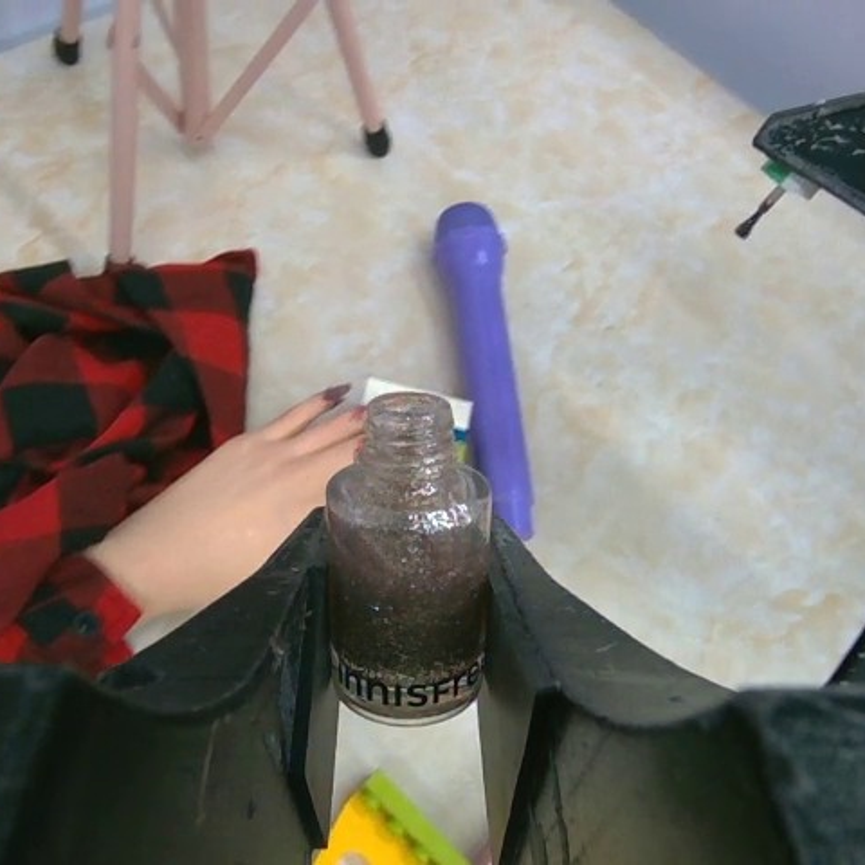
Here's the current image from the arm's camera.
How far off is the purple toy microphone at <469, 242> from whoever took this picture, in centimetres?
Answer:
I'd estimate 50.8 centimetres.
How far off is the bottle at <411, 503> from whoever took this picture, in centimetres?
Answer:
I'd estimate 10.4 centimetres.
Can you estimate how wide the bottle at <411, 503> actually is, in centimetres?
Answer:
About 2.3 centimetres.
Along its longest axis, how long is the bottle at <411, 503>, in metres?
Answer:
It comes to about 0.048 metres.
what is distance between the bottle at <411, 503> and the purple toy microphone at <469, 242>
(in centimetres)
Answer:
~42.8 centimetres
